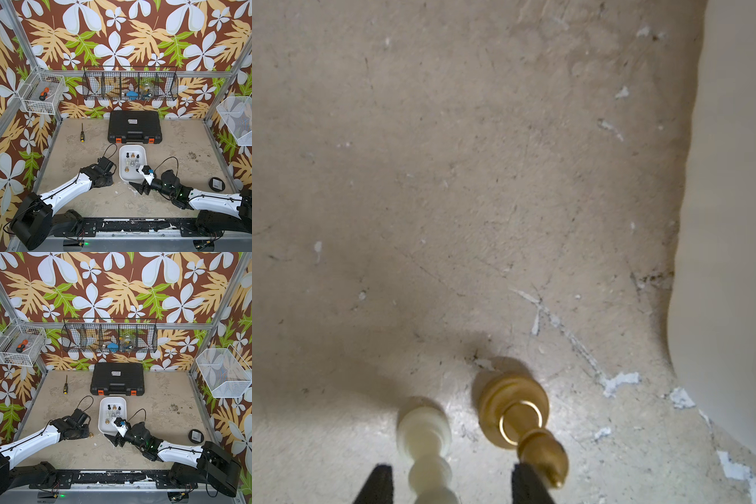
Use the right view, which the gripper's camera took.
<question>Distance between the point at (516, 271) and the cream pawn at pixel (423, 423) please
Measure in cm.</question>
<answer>5.8 cm</answer>
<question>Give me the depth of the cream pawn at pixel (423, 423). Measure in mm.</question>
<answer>126 mm</answer>
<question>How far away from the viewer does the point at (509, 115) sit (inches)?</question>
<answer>5.2 in</answer>
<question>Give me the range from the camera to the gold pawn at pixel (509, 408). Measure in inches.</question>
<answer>5.0 in</answer>
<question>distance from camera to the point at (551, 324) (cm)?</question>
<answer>14.3 cm</answer>
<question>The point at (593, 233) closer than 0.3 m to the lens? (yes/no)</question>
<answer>yes</answer>
